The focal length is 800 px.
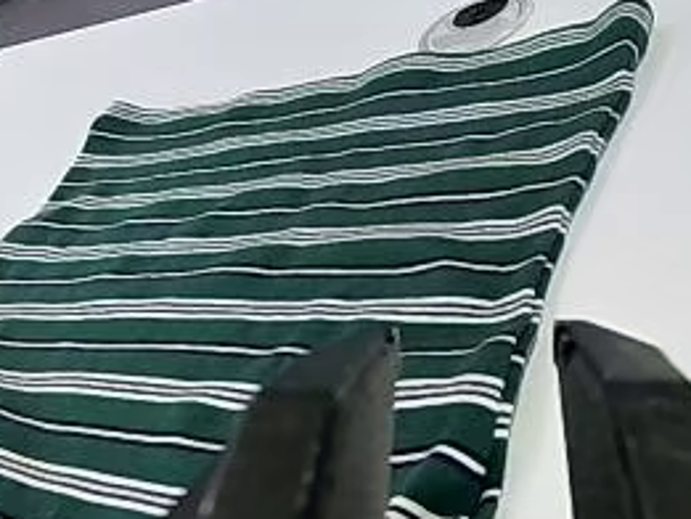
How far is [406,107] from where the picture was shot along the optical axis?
377 millimetres

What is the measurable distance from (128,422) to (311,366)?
229 mm

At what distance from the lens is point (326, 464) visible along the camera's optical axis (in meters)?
0.072

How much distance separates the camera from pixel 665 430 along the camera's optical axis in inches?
2.62

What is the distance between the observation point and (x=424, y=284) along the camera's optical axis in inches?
10.80

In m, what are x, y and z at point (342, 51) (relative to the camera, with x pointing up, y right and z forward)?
(0.119, -0.001, 0.466)

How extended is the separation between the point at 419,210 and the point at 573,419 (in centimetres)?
23.0

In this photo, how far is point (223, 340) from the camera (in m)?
0.310

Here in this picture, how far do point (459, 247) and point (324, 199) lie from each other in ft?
0.291

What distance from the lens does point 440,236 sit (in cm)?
28.9

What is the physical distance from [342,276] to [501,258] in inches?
2.56

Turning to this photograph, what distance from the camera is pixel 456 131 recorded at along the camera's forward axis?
0.342 m

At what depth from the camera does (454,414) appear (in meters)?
0.222

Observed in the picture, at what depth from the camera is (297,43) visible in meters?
0.510

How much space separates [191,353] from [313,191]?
0.091m

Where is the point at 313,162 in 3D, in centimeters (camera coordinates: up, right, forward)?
(4.5, -1.4, 38.2)

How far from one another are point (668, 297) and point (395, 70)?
0.231m

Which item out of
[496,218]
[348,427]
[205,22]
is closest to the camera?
[348,427]

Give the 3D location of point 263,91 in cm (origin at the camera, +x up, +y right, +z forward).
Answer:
(9.7, -4.5, 47.9)

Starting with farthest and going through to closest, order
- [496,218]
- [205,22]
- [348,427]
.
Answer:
1. [205,22]
2. [496,218]
3. [348,427]

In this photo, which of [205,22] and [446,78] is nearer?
[446,78]

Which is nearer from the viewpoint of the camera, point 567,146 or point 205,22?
point 567,146
